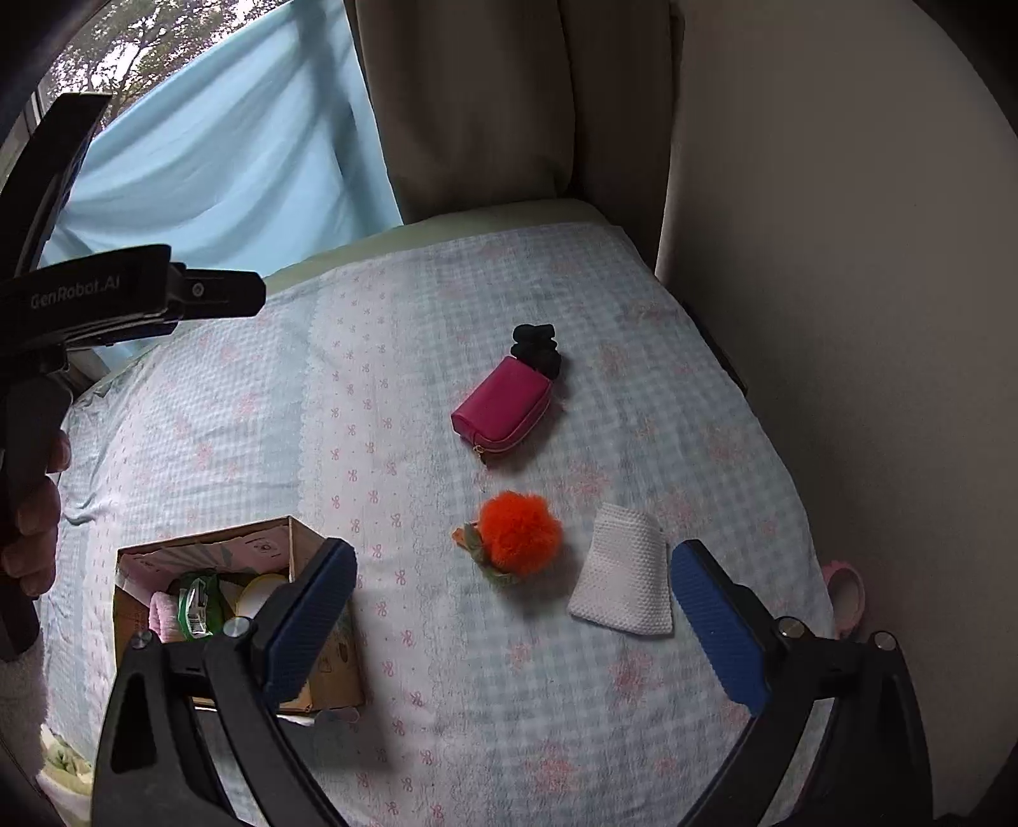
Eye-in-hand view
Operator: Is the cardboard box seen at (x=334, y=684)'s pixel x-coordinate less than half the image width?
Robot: yes
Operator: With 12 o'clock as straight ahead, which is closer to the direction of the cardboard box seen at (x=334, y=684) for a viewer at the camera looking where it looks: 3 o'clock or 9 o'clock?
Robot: 9 o'clock
